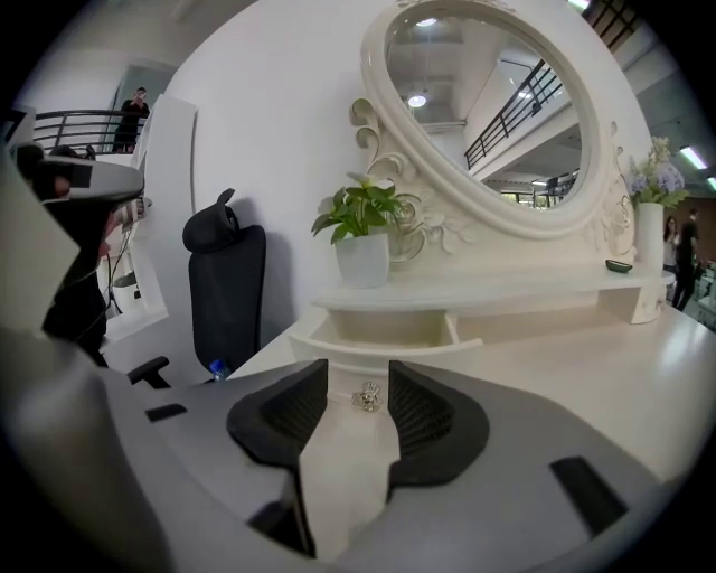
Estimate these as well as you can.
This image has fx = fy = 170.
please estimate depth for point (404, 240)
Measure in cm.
26.9 cm
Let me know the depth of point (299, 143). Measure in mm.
360 mm
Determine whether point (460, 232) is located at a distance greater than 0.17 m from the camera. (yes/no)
Yes
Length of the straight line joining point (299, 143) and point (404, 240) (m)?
0.385 m
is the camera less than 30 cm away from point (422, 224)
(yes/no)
Yes
